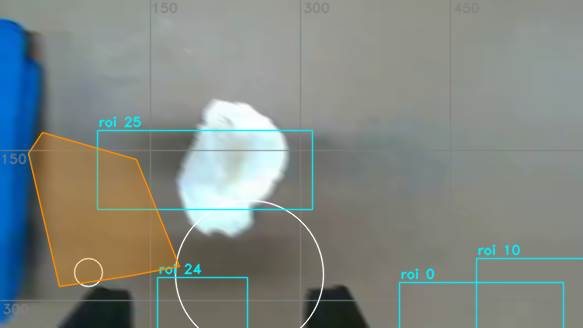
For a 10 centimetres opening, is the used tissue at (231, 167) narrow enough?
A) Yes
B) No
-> A
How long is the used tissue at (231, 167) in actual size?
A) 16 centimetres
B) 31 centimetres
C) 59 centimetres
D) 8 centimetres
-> D
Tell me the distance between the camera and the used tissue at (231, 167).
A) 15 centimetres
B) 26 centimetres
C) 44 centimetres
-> B
